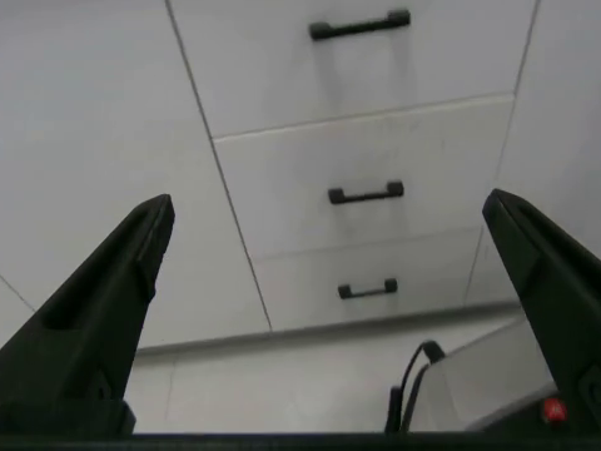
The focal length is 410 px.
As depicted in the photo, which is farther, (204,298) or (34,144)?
(204,298)

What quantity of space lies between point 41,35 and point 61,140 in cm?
11.8

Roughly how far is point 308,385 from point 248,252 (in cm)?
32.8

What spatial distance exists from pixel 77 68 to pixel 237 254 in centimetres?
31.7

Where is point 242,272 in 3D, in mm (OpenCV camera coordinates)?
(-91, 75, 651)

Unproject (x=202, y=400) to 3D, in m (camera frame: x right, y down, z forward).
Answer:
(-0.189, 0.338, 0.790)

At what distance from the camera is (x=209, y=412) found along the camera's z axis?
2.538 ft

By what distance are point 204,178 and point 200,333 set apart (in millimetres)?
345

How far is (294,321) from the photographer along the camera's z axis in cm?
74.8

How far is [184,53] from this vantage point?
432mm

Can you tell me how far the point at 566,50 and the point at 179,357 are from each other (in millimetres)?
826

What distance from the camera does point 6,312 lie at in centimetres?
67.7

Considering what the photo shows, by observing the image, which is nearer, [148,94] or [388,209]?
[148,94]

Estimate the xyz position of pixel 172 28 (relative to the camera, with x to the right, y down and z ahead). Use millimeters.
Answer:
(-128, -197, 413)

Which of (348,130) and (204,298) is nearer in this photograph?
(348,130)

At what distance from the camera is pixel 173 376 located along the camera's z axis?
32.59 inches

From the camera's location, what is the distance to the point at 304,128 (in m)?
0.49

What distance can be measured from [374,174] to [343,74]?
0.14m

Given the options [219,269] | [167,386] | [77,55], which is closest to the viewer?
[77,55]

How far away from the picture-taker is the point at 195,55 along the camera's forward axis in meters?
0.43

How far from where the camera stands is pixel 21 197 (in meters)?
0.53

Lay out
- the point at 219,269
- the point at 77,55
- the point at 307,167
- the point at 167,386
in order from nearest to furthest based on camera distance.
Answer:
the point at 77,55, the point at 307,167, the point at 219,269, the point at 167,386

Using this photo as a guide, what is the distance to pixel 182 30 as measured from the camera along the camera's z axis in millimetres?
415
